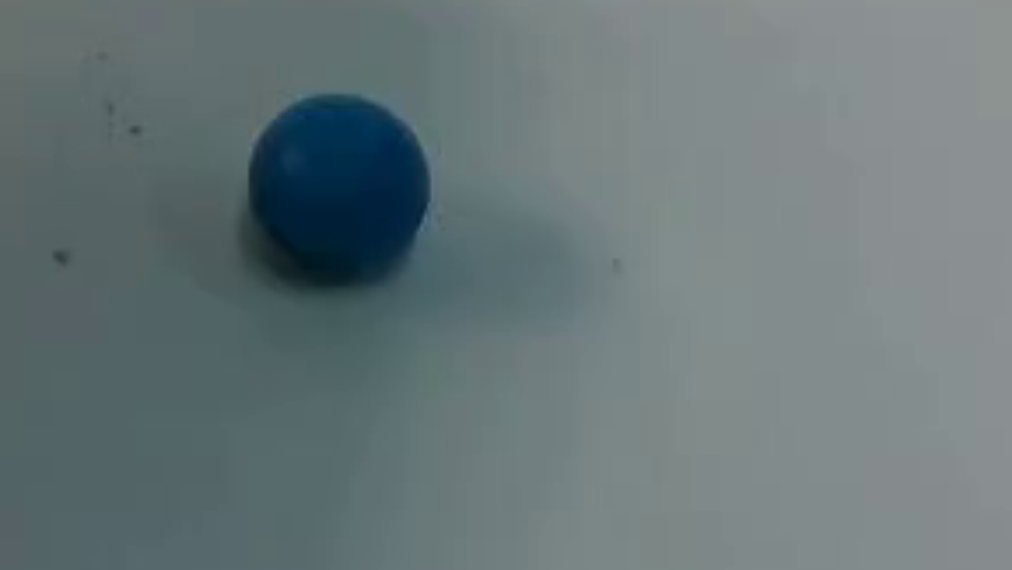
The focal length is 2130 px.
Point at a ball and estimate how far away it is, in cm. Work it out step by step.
Pixel: (344, 187)
Edge pixels: (339, 96), (339, 288)
Size in pixels = 288 − 96 = 192 px
Real size ≈ 4.7 cm
Depth = focal length × real size / size in pixels = 2130 × 4.7 / 192 = 52.1 cm
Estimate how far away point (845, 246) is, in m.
0.511
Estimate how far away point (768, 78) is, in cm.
55.1
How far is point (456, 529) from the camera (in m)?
0.460
